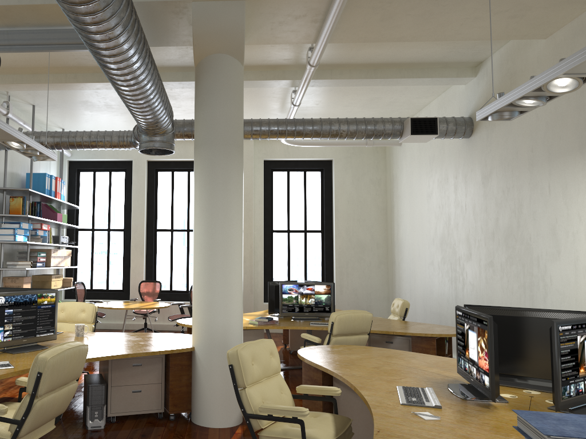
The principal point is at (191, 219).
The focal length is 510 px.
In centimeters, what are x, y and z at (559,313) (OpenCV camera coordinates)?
(256, 66, 353)

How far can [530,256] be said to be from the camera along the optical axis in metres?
5.99

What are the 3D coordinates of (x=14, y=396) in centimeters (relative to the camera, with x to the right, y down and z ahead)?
(-207, 206, 591)

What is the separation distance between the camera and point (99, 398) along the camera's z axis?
4.84 metres

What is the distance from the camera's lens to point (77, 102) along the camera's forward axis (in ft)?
30.1

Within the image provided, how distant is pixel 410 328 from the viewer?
6.71 m

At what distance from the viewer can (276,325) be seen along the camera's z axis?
22.5 ft

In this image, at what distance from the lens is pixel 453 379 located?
381 cm

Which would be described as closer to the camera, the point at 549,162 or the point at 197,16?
the point at 197,16

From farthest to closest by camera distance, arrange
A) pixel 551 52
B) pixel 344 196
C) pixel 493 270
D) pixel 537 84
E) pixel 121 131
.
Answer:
pixel 344 196, pixel 121 131, pixel 493 270, pixel 551 52, pixel 537 84

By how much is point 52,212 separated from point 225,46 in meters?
6.47

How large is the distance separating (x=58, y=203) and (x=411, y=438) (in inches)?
353

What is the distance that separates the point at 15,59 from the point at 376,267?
8506mm

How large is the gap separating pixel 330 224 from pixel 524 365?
8.17 metres

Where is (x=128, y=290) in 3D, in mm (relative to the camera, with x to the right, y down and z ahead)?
(-1480, 1657, 11896)

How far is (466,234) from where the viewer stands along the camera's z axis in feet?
25.0

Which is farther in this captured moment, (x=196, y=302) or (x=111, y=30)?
(x=196, y=302)

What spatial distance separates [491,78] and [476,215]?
75.0 inches

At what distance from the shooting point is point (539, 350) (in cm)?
355

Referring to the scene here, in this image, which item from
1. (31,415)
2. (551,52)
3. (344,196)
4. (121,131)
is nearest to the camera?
(31,415)

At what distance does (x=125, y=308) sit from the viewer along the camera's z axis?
8997mm

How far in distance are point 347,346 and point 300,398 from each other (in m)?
1.62

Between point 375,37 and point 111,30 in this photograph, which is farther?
point 375,37
